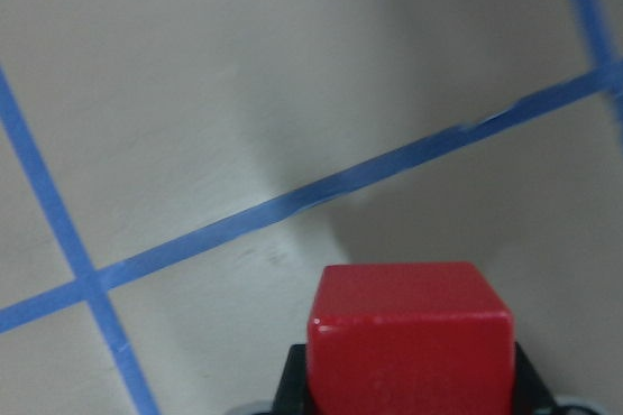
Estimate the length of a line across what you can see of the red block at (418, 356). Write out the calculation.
Real size ≈ 5.0 cm
Edge pixels: (308, 356), (513, 356)
Size in pixels = 513 − 308 = 205 px
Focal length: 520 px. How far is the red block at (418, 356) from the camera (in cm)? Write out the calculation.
Distance = focal length × real size ÷ size in pixels = 520 × 5.0 ÷ 205 = 12.7 cm
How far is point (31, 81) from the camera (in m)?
0.221
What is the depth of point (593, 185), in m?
0.224
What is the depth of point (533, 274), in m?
0.230
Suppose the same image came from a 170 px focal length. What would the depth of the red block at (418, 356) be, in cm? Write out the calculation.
Distance = focal length × real size ÷ size in pixels = 170 × 5.0 ÷ 205 = 4.1 cm
